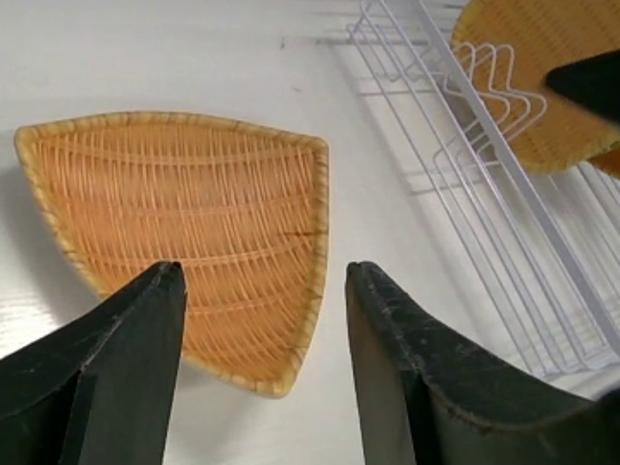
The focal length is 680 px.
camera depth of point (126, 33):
0.526 m
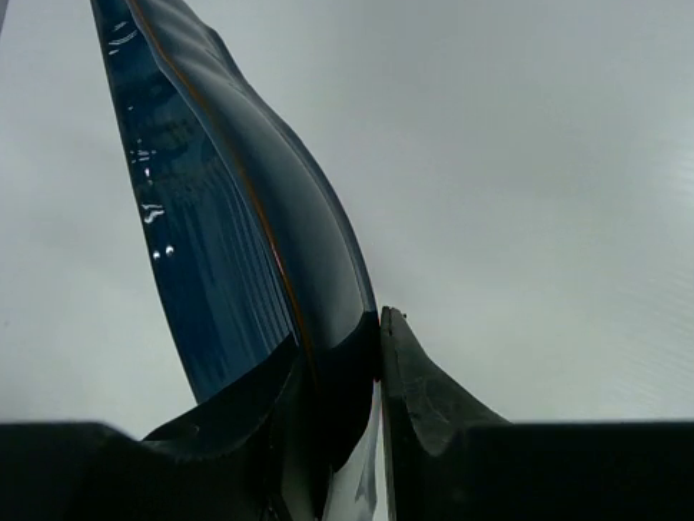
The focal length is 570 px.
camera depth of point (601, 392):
0.287 m
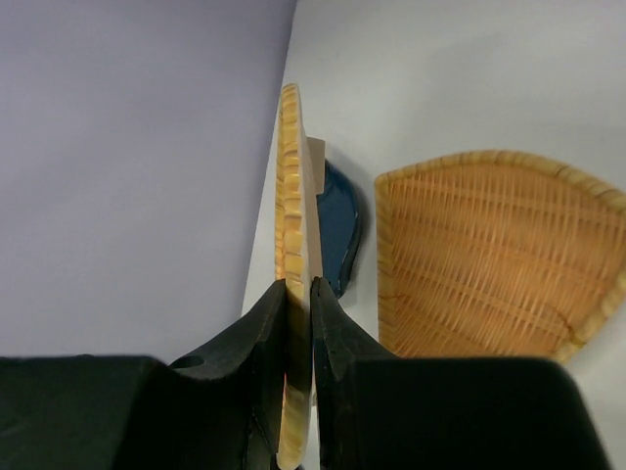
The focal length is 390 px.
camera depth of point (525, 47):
0.311 m
